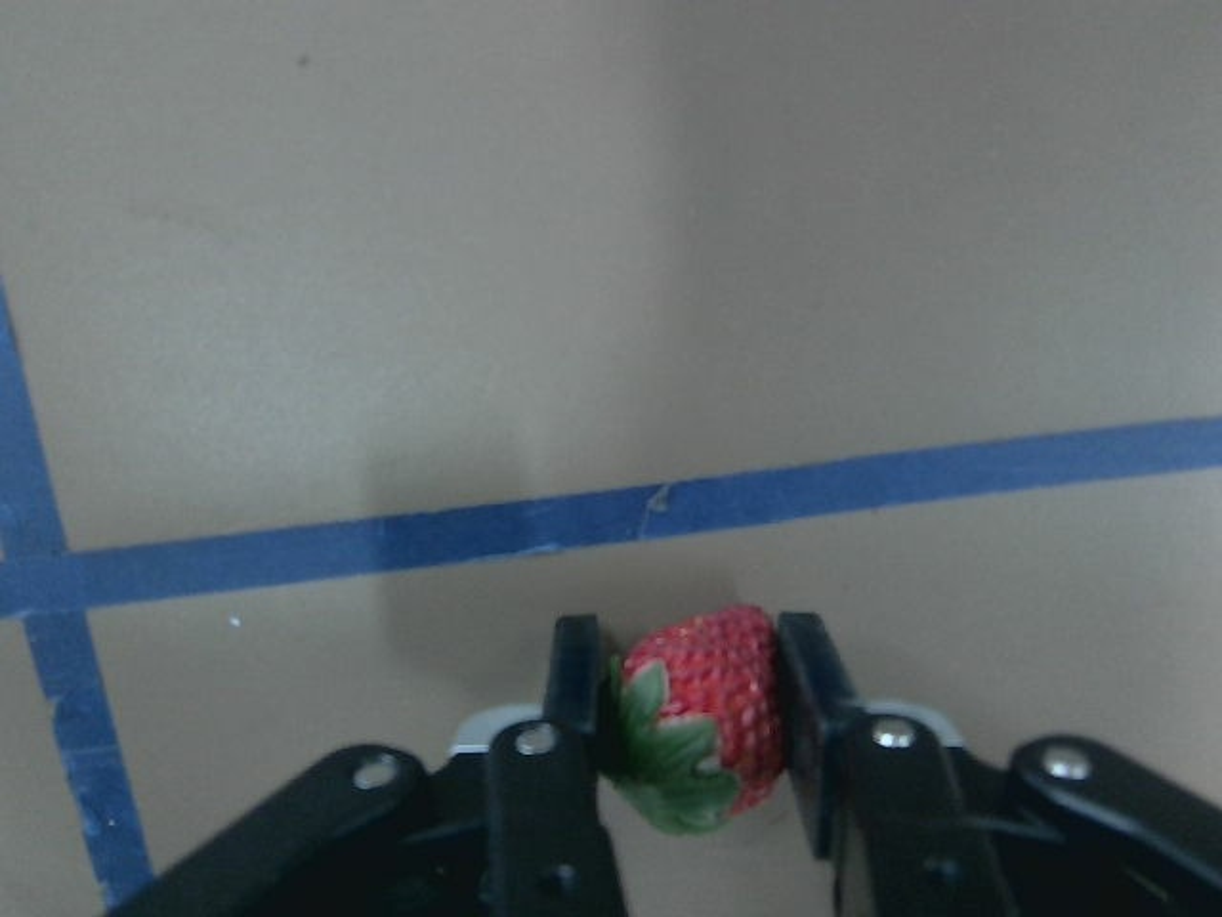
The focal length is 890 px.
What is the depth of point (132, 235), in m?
0.13
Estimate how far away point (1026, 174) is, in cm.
14.5
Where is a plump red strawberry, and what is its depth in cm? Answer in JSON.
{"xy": [694, 688], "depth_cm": 13.5}
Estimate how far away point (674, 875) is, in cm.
17.2
